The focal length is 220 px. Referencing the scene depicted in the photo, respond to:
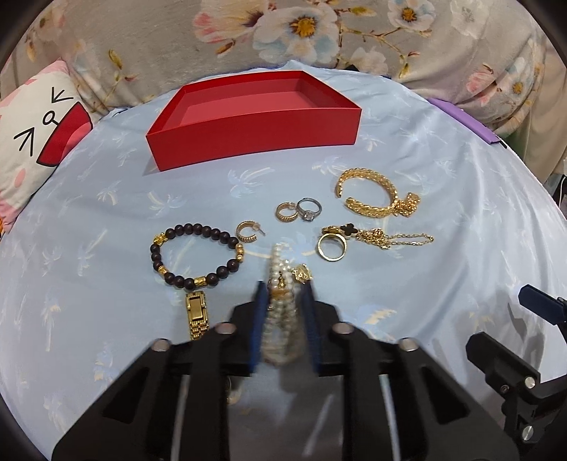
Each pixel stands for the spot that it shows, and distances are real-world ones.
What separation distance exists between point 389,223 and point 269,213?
9.8 cm

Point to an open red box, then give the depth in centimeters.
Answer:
(253,115), 19.4 centimeters

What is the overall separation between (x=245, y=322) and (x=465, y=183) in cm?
29.6

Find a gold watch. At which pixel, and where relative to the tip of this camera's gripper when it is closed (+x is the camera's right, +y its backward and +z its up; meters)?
[196,315], offset (-0.050, 0.018, -0.015)

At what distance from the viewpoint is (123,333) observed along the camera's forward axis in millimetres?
103

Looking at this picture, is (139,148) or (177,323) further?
(139,148)

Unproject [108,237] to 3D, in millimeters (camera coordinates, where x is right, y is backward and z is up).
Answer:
(-162, -153, -7)

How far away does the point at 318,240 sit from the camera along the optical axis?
15.4 centimetres

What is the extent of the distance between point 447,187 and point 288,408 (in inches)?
10.28

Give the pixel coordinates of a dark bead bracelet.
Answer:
(193, 253)

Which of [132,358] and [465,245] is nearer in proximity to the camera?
[132,358]

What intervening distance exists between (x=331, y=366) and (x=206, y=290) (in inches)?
3.63

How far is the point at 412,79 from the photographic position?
45.3 cm

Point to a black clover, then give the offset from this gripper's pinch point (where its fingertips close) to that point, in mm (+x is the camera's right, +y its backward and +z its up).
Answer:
[383,236], offset (76, -23, 30)

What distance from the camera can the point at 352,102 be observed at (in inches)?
8.73

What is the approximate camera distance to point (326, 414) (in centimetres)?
8.1

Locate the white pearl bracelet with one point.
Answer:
(282, 283)

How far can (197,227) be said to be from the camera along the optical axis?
15.4cm

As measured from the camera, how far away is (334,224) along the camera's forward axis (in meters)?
0.163

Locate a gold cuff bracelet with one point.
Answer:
(372, 196)

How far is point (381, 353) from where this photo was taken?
6.7 centimetres

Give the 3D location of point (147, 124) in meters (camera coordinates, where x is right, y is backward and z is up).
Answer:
(-0.253, -0.311, 0.195)

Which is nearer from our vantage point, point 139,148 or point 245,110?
point 139,148
